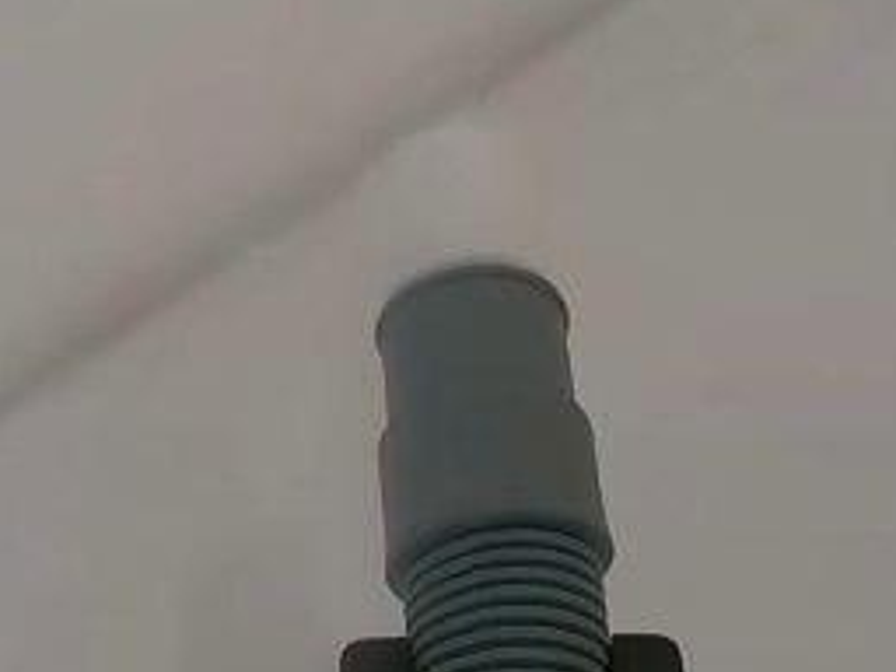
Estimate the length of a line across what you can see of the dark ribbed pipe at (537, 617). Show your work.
Real span ≈ 2.4 cm
Edge pixels: (408, 625), (608, 613)
Span in the image = √((608 - 408)² + (625 - 613)²) = 200 px
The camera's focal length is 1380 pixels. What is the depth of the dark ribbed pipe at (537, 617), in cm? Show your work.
Distance from the camera = focal length · real span / span in the image = 1380 · 2.4 / 200 = 16.6 cm
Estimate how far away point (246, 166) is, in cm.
35.4
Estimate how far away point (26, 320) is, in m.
0.328
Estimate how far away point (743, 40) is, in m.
0.360
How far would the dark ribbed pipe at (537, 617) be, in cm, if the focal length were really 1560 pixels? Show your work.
Distance from the camera = focal length · real span / span in the image = 1560 · 2.4 / 200 = 18.7 cm
